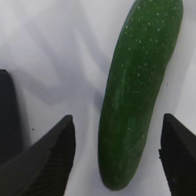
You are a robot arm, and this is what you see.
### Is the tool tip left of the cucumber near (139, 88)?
Yep.

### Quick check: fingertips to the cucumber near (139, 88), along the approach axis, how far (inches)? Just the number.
1.9

